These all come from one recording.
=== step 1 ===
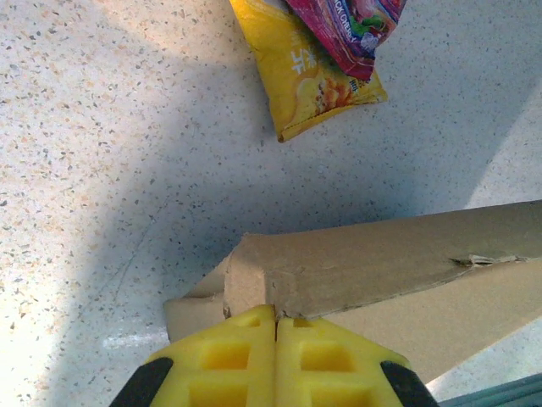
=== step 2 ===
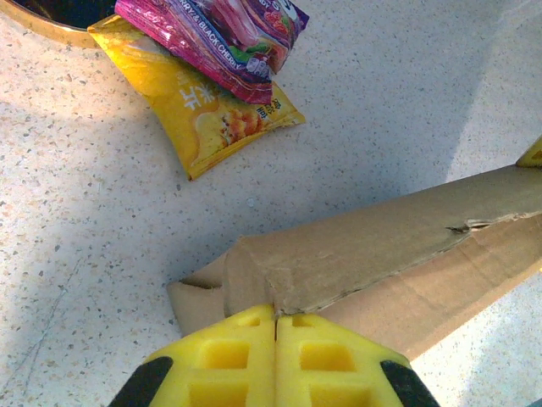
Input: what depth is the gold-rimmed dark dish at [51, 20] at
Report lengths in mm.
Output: 224 mm
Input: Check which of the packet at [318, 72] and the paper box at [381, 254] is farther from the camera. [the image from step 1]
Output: The packet
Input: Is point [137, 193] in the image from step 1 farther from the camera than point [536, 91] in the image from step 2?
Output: No
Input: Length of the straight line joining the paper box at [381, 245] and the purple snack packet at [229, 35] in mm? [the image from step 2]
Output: 201 mm
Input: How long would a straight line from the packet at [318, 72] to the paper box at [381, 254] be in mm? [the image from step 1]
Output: 188 mm
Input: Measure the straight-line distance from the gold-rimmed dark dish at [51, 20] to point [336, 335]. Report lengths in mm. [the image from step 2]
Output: 273 mm
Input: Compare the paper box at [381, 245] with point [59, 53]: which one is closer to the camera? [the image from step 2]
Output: The paper box at [381, 245]
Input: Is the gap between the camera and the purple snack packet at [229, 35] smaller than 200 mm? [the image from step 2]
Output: No
